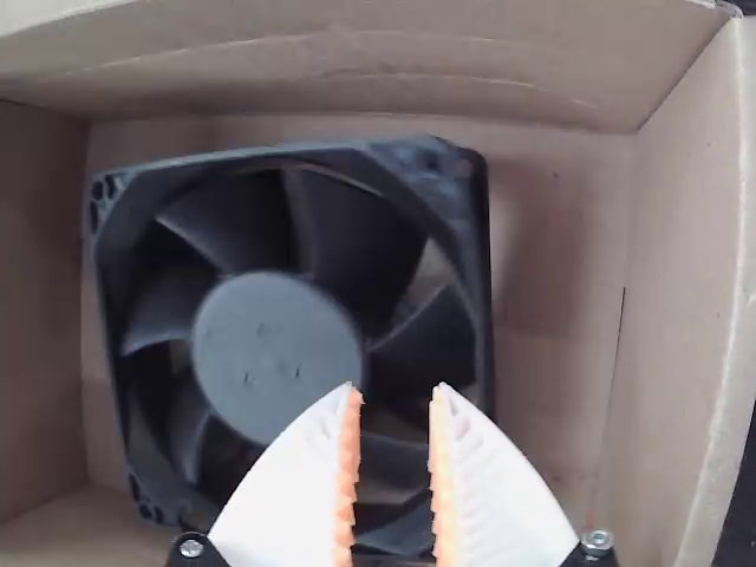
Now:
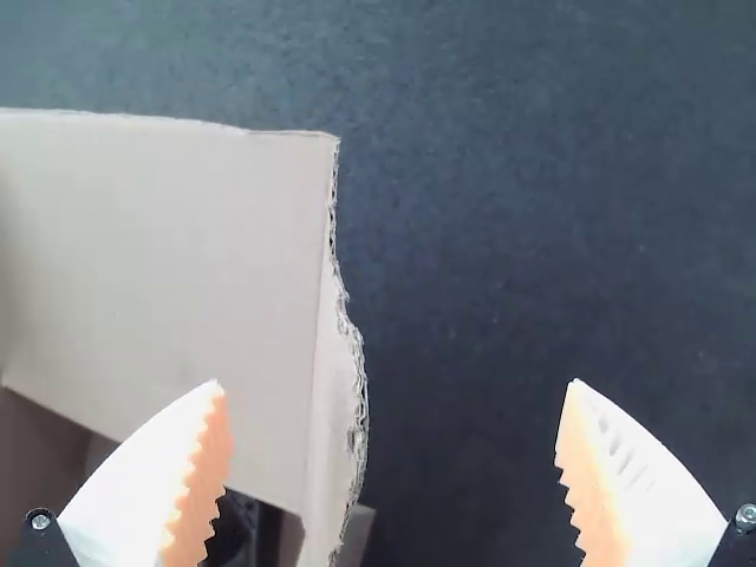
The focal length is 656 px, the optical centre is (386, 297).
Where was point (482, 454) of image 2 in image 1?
out of view
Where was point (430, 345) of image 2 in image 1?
out of view
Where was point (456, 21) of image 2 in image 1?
out of view
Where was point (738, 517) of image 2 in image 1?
on the gripper
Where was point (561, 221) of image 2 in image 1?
out of view
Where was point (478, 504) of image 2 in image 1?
out of view
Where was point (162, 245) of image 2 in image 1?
out of view
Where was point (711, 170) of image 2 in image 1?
out of view
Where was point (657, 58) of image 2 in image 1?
out of view
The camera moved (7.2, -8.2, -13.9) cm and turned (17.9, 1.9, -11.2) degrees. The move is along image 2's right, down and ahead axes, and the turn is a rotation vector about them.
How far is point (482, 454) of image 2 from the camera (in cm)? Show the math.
Same point in image 1: out of view, so can't triangulate
Depth by eye ≈ 29.4 cm
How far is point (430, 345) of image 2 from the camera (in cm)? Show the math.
Same point in image 1: out of view, so can't triangulate
Depth by eye ≈ 31.3 cm
